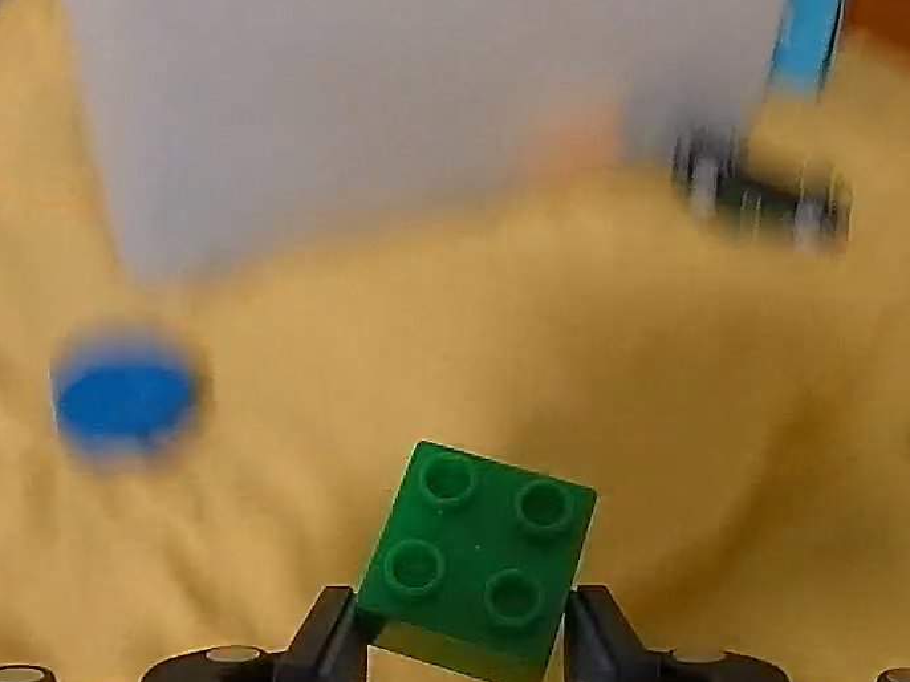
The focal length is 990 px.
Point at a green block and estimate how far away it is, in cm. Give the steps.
Position in the image: (467, 580)
Endpoints: (441, 666), (503, 464)
Size in pixels = sqrt((503 - 441)^2 + (666 - 464)^2) = 211 px
Physical size ≈ 3.0 cm
Distance from the camera = focal length * physical size / size in pixels = 990 * 3.0 / 211 = 14.1 cm
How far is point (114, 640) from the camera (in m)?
0.199
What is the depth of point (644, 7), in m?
0.295
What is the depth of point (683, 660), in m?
0.105
